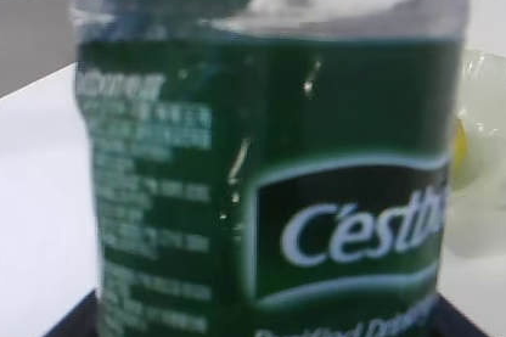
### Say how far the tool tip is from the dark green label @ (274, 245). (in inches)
Approximately 2.0 inches

